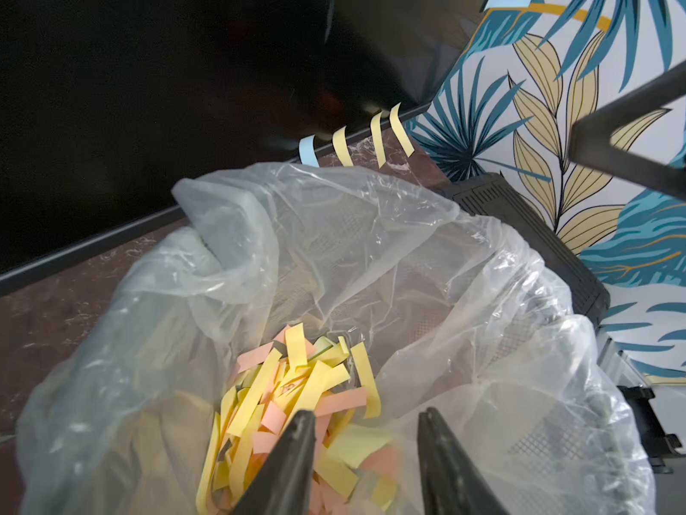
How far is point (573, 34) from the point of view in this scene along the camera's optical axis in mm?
507

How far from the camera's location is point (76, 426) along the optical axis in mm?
83

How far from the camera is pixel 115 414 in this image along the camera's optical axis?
92 millimetres

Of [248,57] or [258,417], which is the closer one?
[248,57]

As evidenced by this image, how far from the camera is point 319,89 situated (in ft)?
0.820

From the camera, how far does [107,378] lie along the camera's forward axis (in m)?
0.092

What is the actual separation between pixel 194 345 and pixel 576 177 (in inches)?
28.81

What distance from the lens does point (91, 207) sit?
0.181 m

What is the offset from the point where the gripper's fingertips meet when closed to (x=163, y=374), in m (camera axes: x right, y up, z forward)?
(-0.079, 0.006, 0.027)

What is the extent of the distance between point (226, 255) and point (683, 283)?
771mm

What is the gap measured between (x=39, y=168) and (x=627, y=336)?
897 millimetres

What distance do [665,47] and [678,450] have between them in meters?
0.554

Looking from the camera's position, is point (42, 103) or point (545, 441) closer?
point (42, 103)

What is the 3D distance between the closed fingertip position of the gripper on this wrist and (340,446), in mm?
216

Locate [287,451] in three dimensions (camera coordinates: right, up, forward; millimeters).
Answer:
(-14, -46, 75)

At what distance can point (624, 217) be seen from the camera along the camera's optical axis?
524mm

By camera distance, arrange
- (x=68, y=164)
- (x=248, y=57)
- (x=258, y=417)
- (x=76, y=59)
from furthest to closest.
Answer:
(x=258, y=417) → (x=248, y=57) → (x=68, y=164) → (x=76, y=59)

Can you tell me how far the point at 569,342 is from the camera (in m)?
0.162

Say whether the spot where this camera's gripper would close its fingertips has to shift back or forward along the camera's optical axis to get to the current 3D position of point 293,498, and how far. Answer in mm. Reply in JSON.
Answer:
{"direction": "back", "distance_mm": 26}

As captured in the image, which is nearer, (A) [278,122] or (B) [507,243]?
(B) [507,243]

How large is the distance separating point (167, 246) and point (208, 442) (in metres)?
0.190

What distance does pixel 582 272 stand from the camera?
22.59 inches

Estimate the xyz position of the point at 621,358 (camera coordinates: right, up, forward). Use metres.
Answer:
(0.604, -0.205, 0.576)

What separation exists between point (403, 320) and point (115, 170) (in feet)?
0.752

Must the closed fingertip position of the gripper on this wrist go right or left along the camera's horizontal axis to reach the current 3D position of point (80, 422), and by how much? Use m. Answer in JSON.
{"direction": "left", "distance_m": 0.078}

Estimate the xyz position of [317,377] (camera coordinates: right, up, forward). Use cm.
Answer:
(-2.5, -11.8, 30.7)

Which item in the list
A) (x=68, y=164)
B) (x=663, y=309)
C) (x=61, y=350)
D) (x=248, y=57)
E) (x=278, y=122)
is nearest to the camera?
(x=68, y=164)
